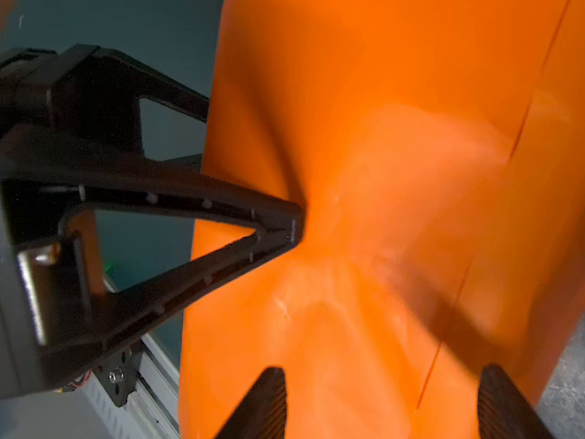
How far away from the viewer does the surface at [396, 184] sit, in millimeters? 109
depth of the surface at [404, 56] relative to the surface at [527, 9], how much more
Measure in millimeters. 25
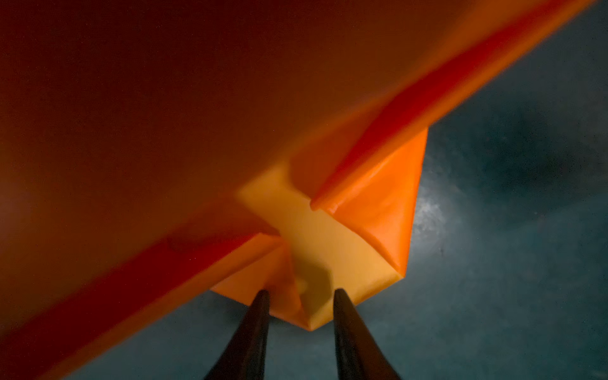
How far away from the viewer does the surface at [460, 166] sit, in millimeters? 93
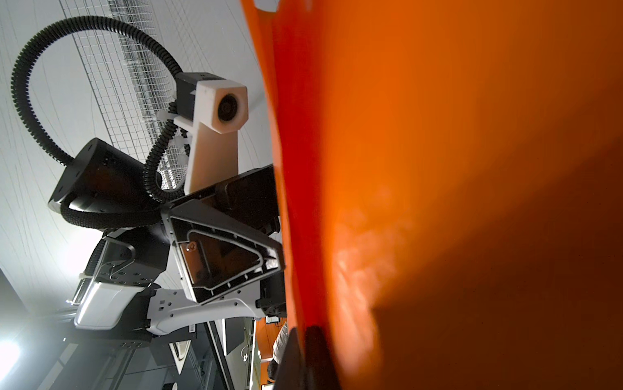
How far away from the viewer does the surface at [155, 99] sit, in millimeters? 634
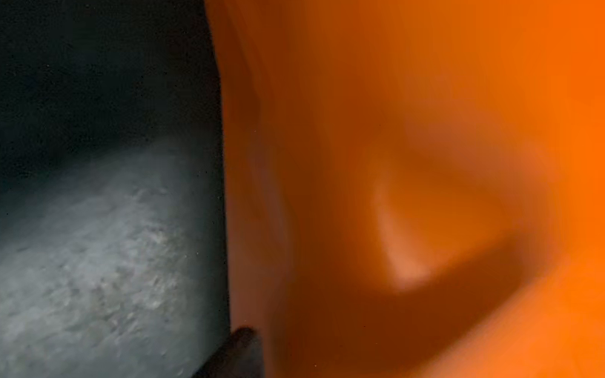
How far away from the viewer does the surface at [462, 34] sit, in millimeters? 79
